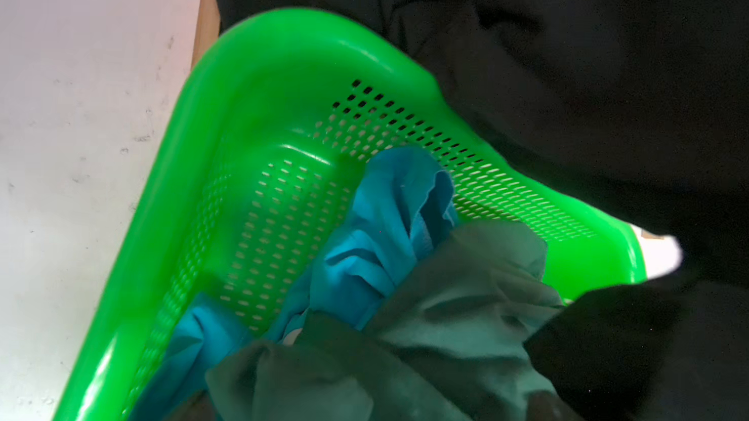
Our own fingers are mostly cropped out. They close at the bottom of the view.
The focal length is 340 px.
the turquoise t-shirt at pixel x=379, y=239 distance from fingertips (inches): 4
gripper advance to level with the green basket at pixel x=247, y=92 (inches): 4
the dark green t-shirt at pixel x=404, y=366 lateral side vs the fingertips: right
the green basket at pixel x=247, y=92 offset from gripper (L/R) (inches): left: 2
